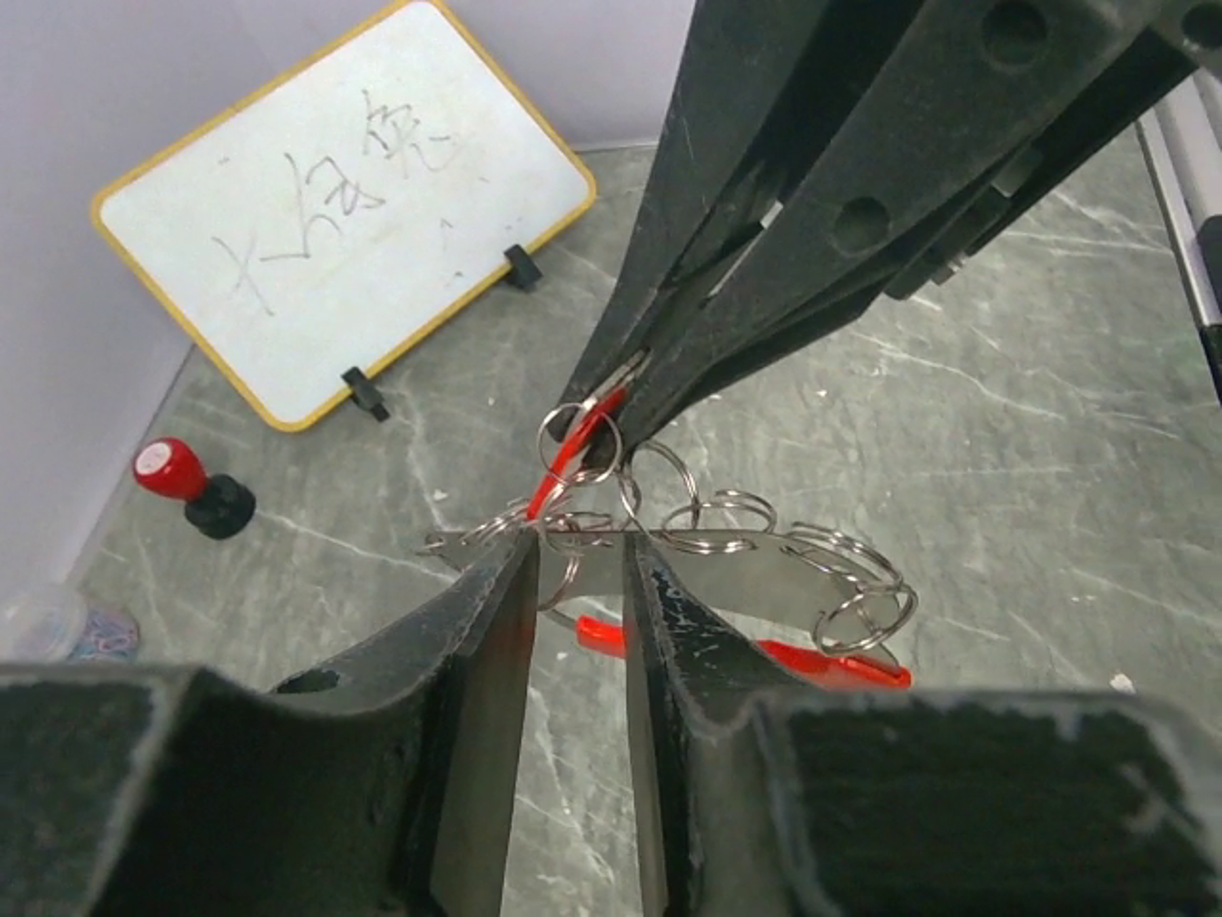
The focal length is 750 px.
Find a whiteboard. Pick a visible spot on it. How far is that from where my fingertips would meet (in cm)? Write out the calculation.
Where the fingertips would meet: pixel (615, 558), depth ≈ 14.9 cm
Whiteboard: pixel (344, 230), depth ≈ 53.2 cm
Ahead = object depth − fingertip depth = 53.2 − 14.9 = 38.3 cm
Right of the fingertips ≈ -19.0 cm
Down from the fingertips ≈ -18.5 cm
Straight-line distance = √(ahead² + right² + down²) = √(38.3² + (-19.0)² + (-18.5)²) = 46.6 cm
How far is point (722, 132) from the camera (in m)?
0.120
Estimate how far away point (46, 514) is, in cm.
52.9
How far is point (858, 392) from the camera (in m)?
0.459
